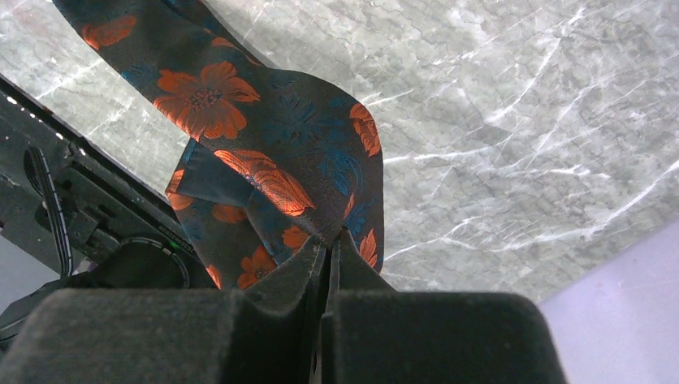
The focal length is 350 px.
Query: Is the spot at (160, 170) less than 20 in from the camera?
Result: Yes
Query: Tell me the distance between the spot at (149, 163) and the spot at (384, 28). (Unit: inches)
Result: 7.9 in
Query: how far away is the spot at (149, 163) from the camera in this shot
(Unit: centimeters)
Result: 27.5 cm
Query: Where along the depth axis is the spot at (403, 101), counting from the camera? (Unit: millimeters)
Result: 240 mm
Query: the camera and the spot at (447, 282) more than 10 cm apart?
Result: Yes
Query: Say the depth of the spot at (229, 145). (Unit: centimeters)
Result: 12.6 cm
